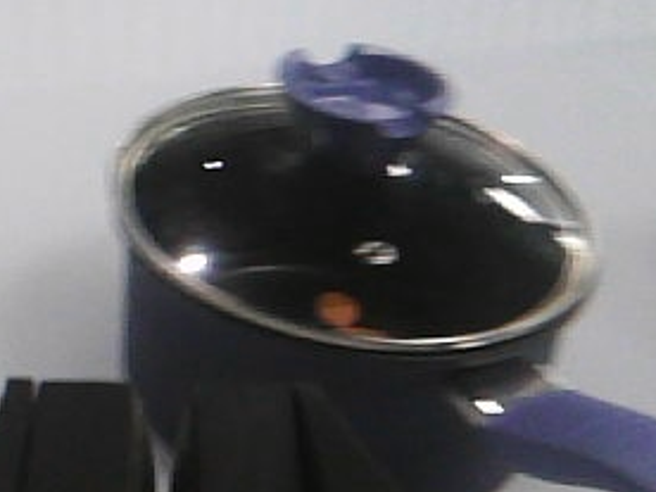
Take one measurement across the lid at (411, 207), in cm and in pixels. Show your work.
True size ≈ 17.1 cm
Opposite edges: (127, 148), (590, 245)
Size in the image = √((590 - 127)² + (245 - 148)²) = 473 px
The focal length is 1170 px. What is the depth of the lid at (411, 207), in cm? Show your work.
Depth = focal length × true size / size in the image = 1170 × 17.1 / 473 = 42.3 cm
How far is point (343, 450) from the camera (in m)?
0.101
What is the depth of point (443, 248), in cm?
46.0
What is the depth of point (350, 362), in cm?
35.7
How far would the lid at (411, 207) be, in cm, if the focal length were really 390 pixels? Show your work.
Depth = focal length × true size / size in the image = 390 × 17.1 / 473 = 14.1 cm
